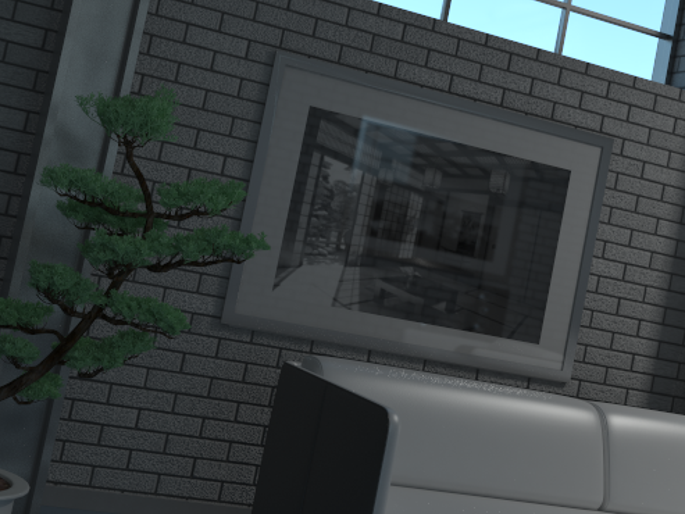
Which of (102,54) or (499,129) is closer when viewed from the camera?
(102,54)

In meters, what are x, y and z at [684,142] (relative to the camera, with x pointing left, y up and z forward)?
(-1.44, 0.48, 5.17)

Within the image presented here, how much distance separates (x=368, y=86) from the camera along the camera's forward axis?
15.1ft

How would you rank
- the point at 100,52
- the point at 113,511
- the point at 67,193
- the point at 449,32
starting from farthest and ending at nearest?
the point at 449,32 → the point at 113,511 → the point at 100,52 → the point at 67,193

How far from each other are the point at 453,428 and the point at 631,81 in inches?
73.6

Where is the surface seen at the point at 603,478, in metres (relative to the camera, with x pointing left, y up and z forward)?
(-0.88, -0.74, 4.19)

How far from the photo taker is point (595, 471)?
415cm

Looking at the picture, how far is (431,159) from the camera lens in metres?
4.72

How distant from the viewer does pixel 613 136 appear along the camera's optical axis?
5.04m

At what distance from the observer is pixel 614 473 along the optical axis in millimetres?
4189

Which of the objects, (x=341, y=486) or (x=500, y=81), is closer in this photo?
(x=341, y=486)

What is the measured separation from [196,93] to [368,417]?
1.57 meters

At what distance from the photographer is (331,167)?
4570 millimetres

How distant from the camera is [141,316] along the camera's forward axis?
124 inches

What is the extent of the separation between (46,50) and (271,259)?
1.09 meters

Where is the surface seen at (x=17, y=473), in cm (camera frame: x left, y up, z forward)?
(104, -69, 404)

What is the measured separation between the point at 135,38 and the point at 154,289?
91 cm

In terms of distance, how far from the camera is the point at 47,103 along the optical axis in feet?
13.0

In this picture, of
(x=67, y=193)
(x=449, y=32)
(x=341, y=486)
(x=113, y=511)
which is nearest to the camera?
(x=67, y=193)

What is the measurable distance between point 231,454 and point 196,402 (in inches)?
9.4

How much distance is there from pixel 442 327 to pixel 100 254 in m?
2.05

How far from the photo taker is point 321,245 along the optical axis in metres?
4.58

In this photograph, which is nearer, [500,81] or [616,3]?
[500,81]
